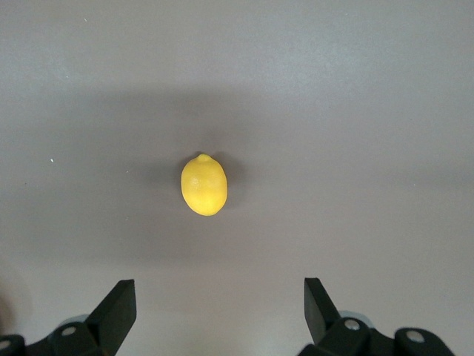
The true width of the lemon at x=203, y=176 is 6.4 centimeters.
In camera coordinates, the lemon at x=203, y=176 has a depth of 39.4 centimeters.
